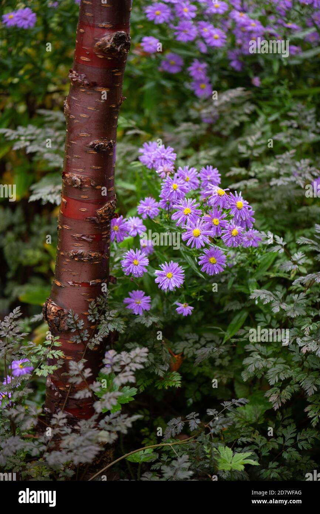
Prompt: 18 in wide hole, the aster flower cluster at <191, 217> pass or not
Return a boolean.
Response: True

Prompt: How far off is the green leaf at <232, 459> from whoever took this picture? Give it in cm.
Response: The depth is 81.6 cm.

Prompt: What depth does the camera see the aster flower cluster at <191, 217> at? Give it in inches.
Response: Around 34.3 in.

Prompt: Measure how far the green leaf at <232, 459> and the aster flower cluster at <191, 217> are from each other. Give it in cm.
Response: The distance is about 31.3 cm.

